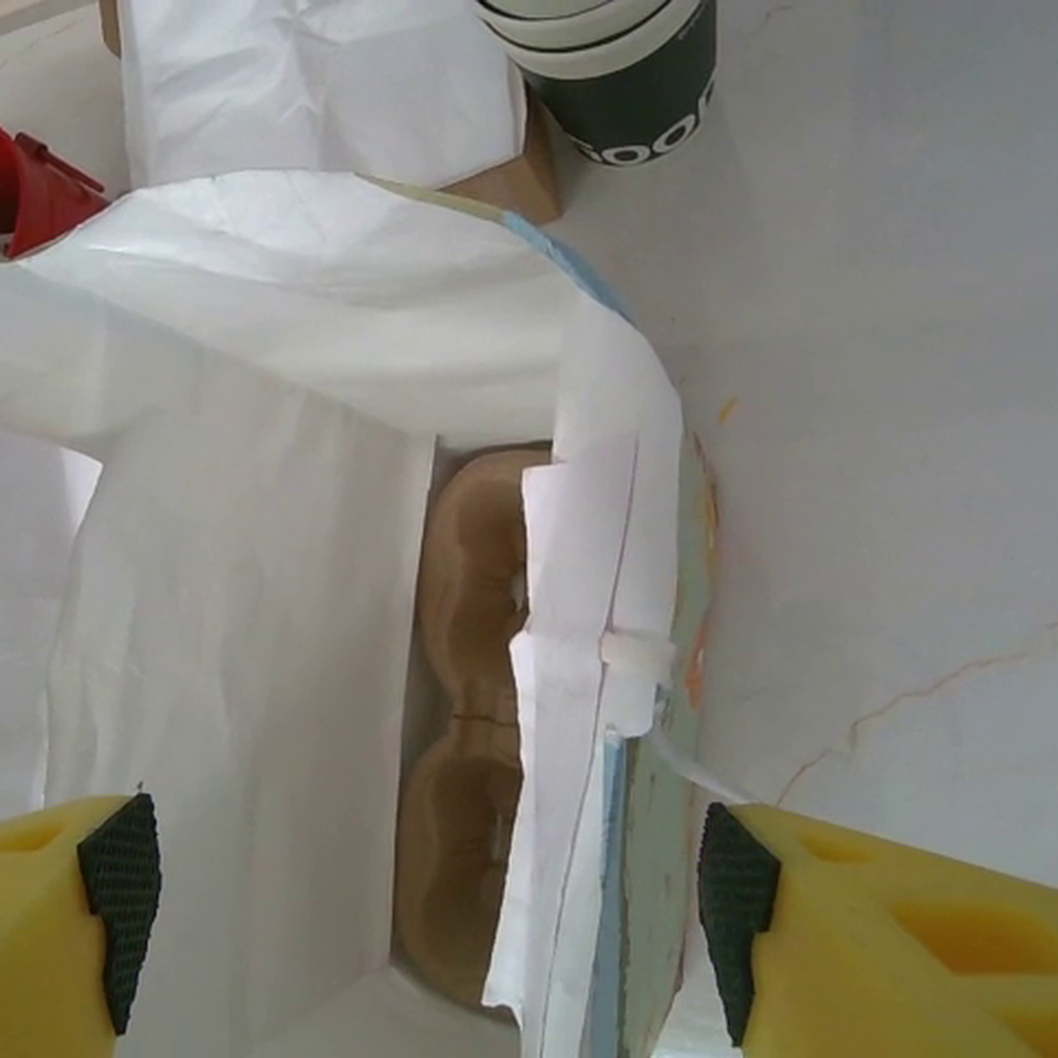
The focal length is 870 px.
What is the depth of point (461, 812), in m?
0.348
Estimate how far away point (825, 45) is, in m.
0.357
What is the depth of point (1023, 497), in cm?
31.3
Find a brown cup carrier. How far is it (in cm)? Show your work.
Position in the image: (477, 728)
Edge pixels: (442, 994), (490, 450)
Size in the image = √((490 − 442)² + (994 − 450)²) = 546 px
Actual size ≈ 22.0 cm
Distance from the camera = focal length × actual size ÷ size in the image = 870 × 22.0 ÷ 546 = 35.1 cm
